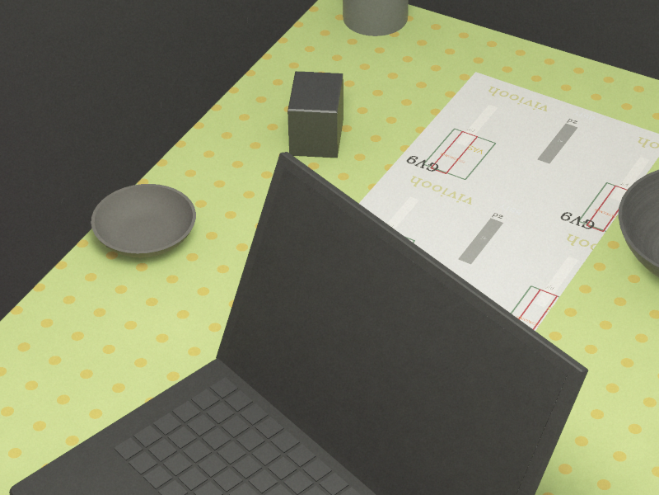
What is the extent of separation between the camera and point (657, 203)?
1.455 metres

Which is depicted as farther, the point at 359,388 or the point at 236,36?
the point at 236,36

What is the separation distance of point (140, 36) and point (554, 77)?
71.25 inches

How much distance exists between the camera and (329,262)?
1.234 metres

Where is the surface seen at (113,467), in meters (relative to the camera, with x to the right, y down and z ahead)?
(-0.166, 0.168, 1.254)

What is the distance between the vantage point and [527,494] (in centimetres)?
113.0

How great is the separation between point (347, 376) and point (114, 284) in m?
0.279

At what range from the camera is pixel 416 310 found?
3.870 feet

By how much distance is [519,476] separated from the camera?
1.132m

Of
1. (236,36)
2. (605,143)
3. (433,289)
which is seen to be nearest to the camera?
(433,289)

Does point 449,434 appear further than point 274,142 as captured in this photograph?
No

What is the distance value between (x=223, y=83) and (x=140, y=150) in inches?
9.85

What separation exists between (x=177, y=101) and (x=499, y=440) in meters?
2.098

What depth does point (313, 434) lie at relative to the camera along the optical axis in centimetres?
127.0

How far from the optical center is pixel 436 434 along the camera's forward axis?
1.181 m

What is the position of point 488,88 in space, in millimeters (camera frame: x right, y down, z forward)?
(158, -157, 1618)

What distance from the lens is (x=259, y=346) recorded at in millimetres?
1300

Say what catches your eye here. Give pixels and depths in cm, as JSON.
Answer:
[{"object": "bowl", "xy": [143, 219], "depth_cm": 147.6}]
